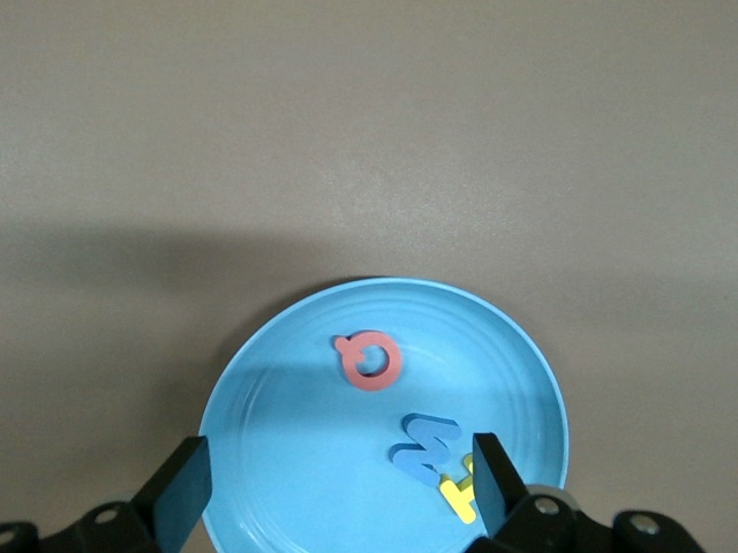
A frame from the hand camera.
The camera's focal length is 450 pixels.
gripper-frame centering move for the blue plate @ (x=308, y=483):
2 cm left; 6 cm down.
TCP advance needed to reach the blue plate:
7 cm.
